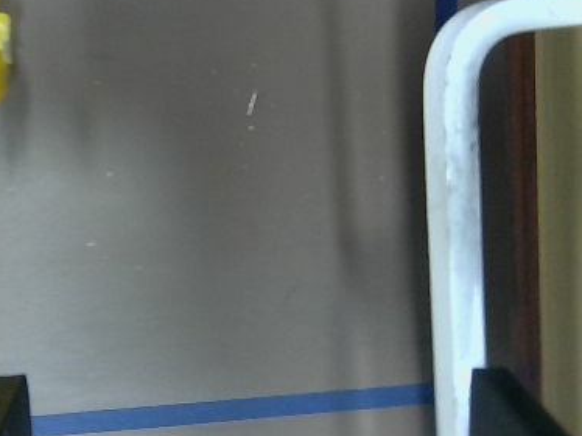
Hey, is the white drawer handle at 456,221 within 2 cm of your fingertips right now? Answer yes or no.
=> No.
